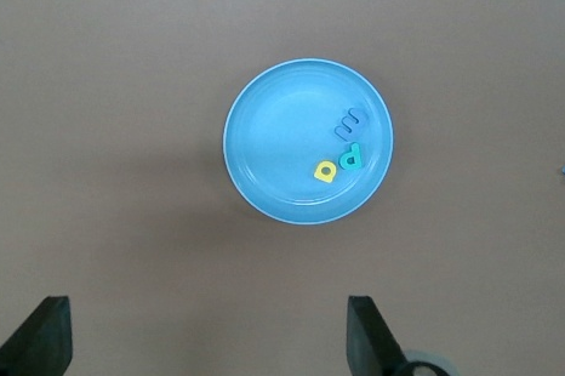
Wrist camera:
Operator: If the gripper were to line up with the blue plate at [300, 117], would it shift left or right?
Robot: It's right for the blue plate.
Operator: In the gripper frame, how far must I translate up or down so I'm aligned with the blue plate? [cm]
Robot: You need 4.2 centimeters up.
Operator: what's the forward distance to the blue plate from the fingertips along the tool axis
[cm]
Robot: The blue plate: 40.0 centimeters.
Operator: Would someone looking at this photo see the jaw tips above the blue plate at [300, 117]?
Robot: No.
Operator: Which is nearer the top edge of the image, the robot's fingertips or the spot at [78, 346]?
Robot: The robot's fingertips are closer to the top edge than the spot at [78, 346].
